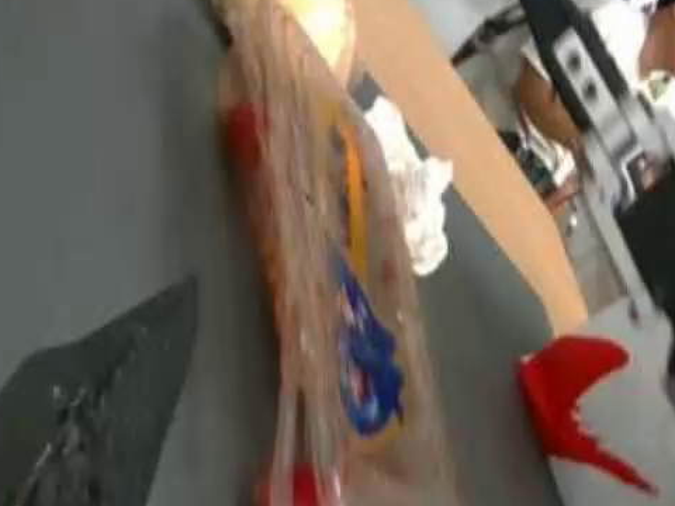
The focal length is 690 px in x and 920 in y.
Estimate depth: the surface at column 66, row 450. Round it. 3 in
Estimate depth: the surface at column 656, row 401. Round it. 18 in
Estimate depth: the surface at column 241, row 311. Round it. 11 in
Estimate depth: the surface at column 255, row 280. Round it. 12 in
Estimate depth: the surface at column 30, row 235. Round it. 9 in
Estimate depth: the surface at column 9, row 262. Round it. 8 in
